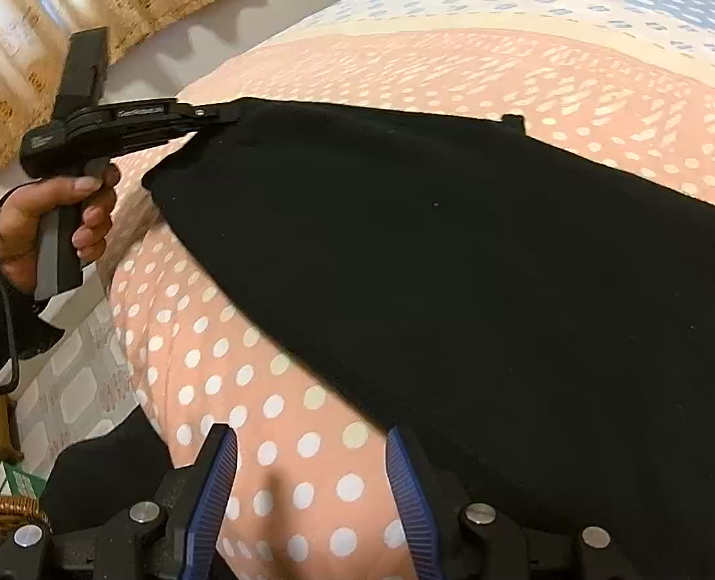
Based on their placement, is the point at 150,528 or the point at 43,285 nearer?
the point at 150,528

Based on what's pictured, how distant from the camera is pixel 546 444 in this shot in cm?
11.0

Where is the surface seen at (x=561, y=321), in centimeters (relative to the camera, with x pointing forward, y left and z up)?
(13.1, -7.2, -0.9)

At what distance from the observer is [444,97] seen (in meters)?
0.273

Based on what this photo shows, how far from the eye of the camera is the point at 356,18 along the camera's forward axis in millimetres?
528

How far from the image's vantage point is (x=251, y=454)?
0.147 meters

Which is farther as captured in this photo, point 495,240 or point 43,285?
point 43,285

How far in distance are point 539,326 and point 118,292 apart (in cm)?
27.4

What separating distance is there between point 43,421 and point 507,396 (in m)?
1.727

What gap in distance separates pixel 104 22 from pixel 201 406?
142.2cm

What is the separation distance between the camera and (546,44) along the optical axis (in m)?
0.290

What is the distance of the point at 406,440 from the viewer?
105mm

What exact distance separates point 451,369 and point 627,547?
87mm

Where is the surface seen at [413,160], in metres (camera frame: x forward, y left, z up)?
(0.210, -0.031, 0.069)

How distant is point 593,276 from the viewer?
13.5 centimetres

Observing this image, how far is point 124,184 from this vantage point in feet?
1.318

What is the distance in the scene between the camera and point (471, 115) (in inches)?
9.71

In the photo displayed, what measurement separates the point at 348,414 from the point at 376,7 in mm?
648

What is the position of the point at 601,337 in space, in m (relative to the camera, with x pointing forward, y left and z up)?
(0.122, -0.085, -0.014)

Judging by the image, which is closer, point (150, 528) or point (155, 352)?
point (150, 528)

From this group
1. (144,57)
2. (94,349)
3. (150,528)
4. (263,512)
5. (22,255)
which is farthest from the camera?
(94,349)

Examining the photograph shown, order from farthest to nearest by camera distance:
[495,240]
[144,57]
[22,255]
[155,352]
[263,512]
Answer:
[144,57], [22,255], [155,352], [495,240], [263,512]

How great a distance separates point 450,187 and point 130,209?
304 mm
